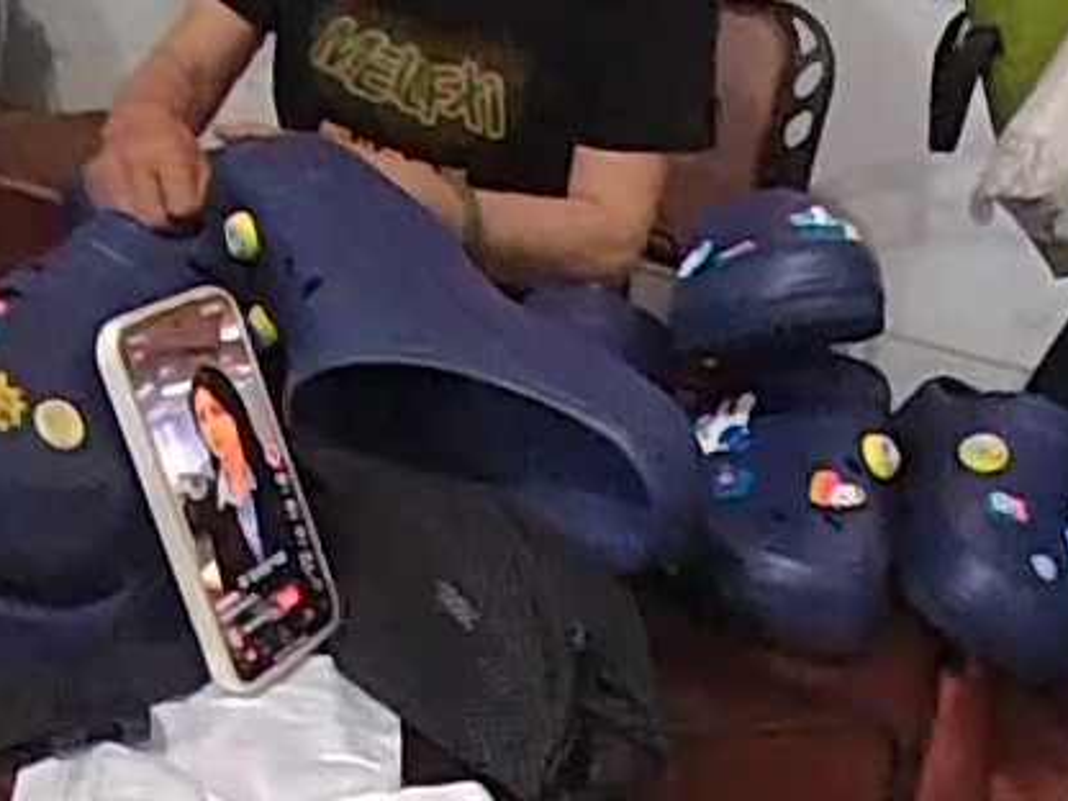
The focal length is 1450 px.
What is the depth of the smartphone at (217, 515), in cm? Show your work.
Edge pixels: (152, 302), (289, 674)
True span across the view: about 17.1 cm
Span in the image = sqrt((289 - 152)^2 + (674 - 302)^2) = 396 px
Distance = focal length * true span / span in the image = 1450 * 17.1 / 396 = 62.6 cm
